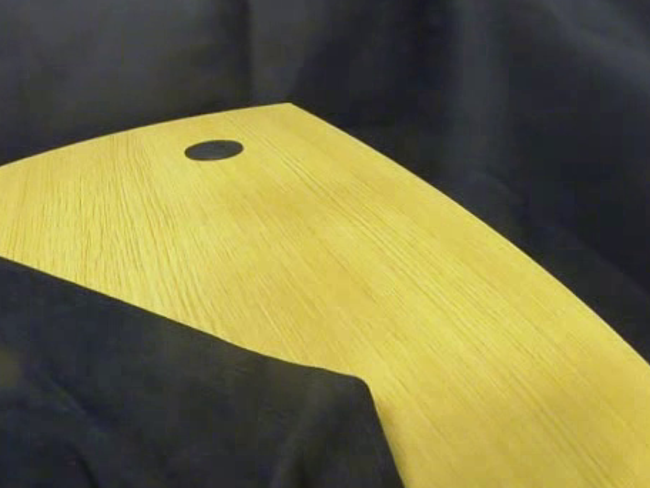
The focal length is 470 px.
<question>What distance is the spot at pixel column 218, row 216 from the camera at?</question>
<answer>Roughly 0.30 m from the viewpoint.</answer>
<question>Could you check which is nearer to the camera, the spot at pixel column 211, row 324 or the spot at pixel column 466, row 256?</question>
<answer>The spot at pixel column 211, row 324, I think.</answer>
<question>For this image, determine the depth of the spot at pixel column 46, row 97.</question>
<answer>It's about 0.50 m away.</answer>
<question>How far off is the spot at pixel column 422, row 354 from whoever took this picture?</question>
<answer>Looks like 0.20 m.</answer>
